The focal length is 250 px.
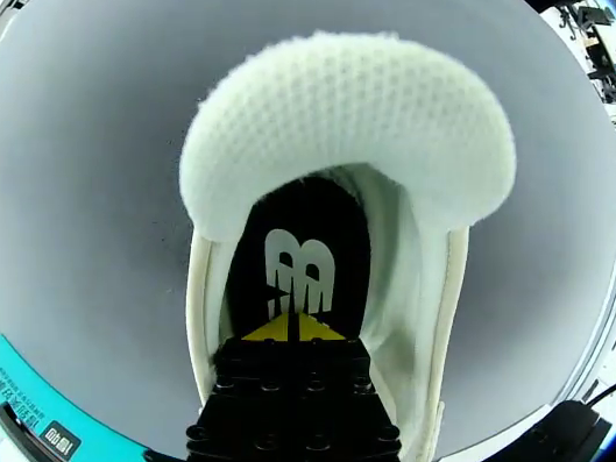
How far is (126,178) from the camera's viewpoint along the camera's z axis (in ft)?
0.410

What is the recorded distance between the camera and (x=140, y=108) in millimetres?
118

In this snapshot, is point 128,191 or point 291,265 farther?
point 128,191

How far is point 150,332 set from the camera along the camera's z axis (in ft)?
0.468

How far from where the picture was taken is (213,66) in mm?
118

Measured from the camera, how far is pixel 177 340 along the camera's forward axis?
145mm

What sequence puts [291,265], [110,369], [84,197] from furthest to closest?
[110,369] > [84,197] > [291,265]

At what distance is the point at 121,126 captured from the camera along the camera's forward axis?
0.119m

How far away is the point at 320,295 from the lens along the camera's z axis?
4.08 inches

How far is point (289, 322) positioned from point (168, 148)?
11.9 centimetres

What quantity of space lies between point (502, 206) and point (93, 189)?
303 millimetres

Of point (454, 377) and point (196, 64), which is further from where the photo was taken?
point (454, 377)

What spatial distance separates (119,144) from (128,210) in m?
0.045

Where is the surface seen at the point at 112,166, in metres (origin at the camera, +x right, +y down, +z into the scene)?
(-0.131, -0.042, 0.123)

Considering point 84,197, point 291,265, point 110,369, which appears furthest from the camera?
point 110,369

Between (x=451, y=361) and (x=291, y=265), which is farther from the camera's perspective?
(x=451, y=361)

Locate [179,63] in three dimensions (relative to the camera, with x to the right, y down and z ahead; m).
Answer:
(-0.081, -0.108, 0.115)

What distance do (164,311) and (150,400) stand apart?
0.389ft

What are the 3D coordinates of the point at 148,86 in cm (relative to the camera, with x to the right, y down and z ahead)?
(-10.4, -9.5, 11.6)

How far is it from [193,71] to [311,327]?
15.8cm

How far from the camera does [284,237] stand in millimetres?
99

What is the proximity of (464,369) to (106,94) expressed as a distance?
14.82 inches

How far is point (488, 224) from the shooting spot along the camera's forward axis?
147mm
